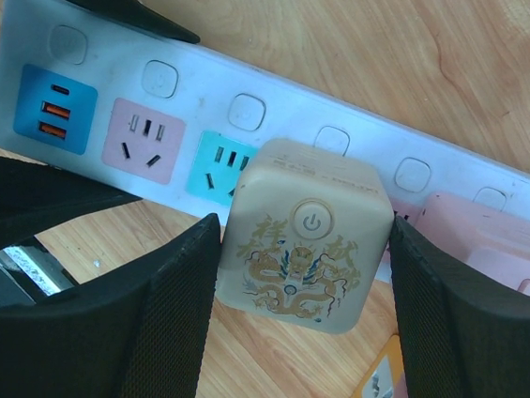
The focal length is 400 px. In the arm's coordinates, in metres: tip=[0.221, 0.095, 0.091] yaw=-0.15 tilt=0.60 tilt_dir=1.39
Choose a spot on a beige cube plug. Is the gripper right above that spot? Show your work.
Beige cube plug: at (310, 214)
Going straight down, the gripper lands at: (305, 223)
Offset right in the image ≈ 0.002 m
Offset up in the image ≈ 0.009 m
Image right, in the arm's axes = (cos(yaw), sin(yaw)) = (cos(-0.15), sin(-0.15)) = (0.989, -0.149)
Image up, in the arm's axes = (-sin(yaw), cos(yaw)) = (0.149, 0.989)
Move = offset right × image right + offset up × image up = 0.002 × (0.989, -0.149) + 0.009 × (0.149, 0.989) = (0.003, 0.009) m
Goal = tip + move = (0.221, 0.095) + (0.003, 0.009) = (0.224, 0.104) m
Length of the move = √(0.003² + 0.009²) = 0.009 m
Lined up (within 0.02 m)? 0.009 < 0.02, so yes
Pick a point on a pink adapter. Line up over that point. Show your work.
Pink adapter: at (490, 238)
Going straight down, the gripper lands at: (305, 223)
Offset right in the image ≈ 0.067 m
Offset up in the image ≈ -0.004 m
Image right, in the arm's axes = (cos(yaw), sin(yaw)) = (cos(-0.15), sin(-0.15)) = (0.989, -0.149)
Image up, in the arm's axes = (-sin(yaw), cos(yaw)) = (0.149, 0.989)
Move = offset right × image right + offset up × image up = 0.067 × (0.989, -0.149) + (-0.004) × (0.149, 0.989) = (0.066, -0.014) m
Goal = tip + move = (0.221, 0.095) + (0.066, -0.014) = (0.287, 0.081) m
Length of the move = √(0.066² + (-0.014)²) = 0.067 m
Lined up before the move (within 0.02 m)? 0.067 ≥ 0.02, so no
